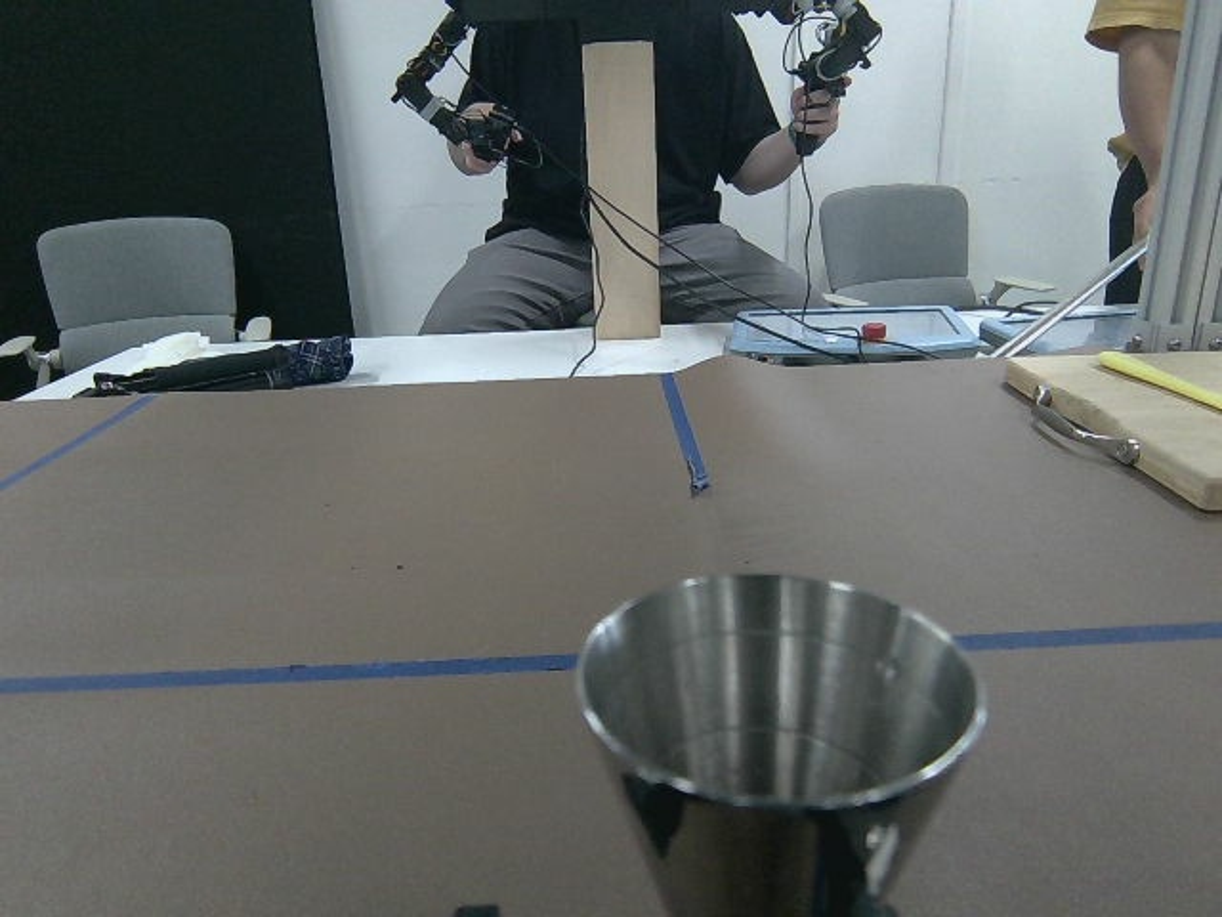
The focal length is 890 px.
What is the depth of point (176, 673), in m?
0.328
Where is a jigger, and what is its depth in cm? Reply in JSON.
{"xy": [783, 721], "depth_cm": 13.1}
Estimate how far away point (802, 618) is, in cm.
12.7
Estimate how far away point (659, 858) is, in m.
0.107
